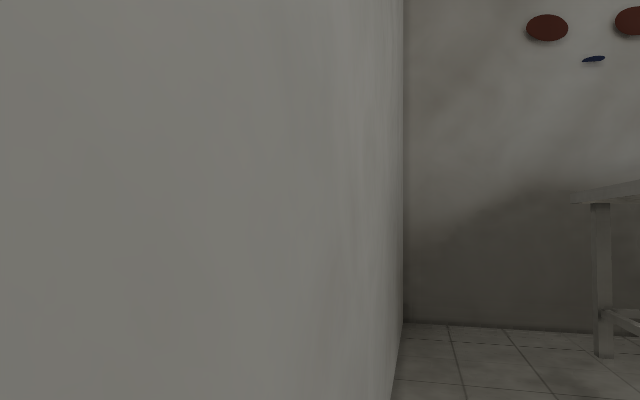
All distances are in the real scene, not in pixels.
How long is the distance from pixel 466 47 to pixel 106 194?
2.745 meters

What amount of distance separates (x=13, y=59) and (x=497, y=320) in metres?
2.662

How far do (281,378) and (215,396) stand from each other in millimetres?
105

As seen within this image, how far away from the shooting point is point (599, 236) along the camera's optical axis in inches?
75.88

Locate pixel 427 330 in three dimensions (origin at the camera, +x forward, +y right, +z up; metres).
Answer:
(2.364, 0.592, -0.719)

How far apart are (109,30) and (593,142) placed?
2.746 metres

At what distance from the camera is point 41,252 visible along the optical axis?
0.110 m

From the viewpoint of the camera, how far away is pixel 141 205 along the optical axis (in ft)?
0.491

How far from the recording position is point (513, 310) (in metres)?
2.413

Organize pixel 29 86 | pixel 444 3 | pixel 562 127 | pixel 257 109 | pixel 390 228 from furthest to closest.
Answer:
pixel 444 3 > pixel 562 127 > pixel 390 228 > pixel 257 109 > pixel 29 86

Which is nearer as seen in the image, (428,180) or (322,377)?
(322,377)

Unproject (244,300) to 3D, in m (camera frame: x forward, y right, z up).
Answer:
(0.238, -0.042, -0.056)

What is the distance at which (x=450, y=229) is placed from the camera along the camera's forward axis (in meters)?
2.513

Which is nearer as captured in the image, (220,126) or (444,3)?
(220,126)

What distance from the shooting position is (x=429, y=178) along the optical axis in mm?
2556

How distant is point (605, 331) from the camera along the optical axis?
1901 mm

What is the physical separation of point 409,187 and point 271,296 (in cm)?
237.2

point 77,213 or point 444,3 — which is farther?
point 444,3

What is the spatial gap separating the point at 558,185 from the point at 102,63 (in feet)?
8.734

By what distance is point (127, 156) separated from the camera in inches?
5.61

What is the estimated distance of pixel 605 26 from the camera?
7.831ft

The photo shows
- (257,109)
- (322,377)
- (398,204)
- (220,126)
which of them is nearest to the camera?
(220,126)

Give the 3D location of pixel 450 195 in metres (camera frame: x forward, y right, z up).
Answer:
(2.523, 0.767, 0.026)
